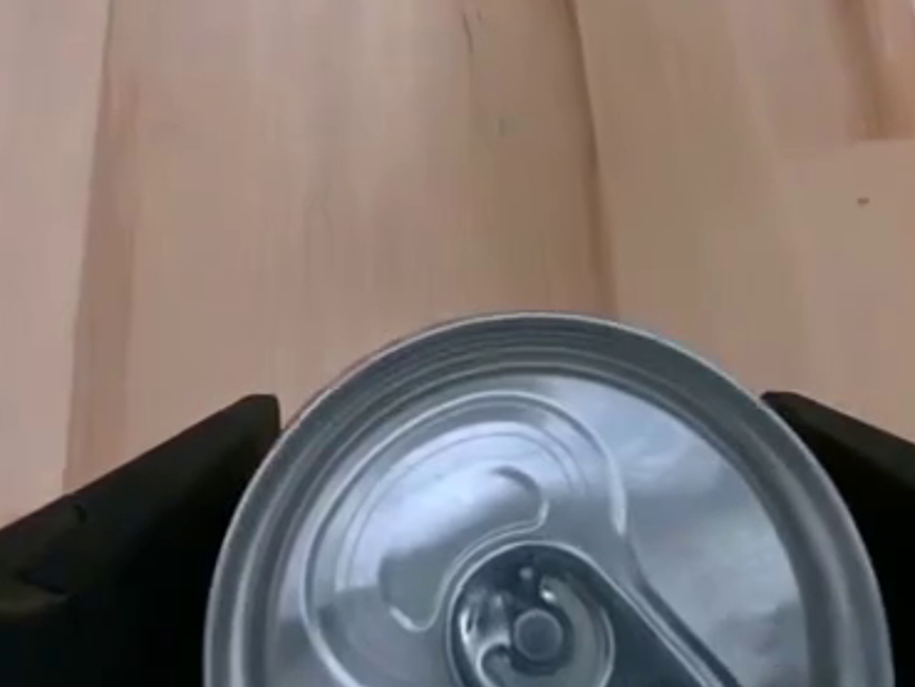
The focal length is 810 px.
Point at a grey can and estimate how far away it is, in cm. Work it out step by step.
Location: (544, 544)
Edge pixels: (234, 519), (849, 519)
Apparent size = 849 - 234 = 615 px
Real size ≈ 5.7 cm
Distance = focal length × real size / apparent size = 810 × 5.7 / 615 = 7.5 cm
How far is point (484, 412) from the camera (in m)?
0.080
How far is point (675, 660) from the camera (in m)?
0.073
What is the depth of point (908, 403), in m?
0.188
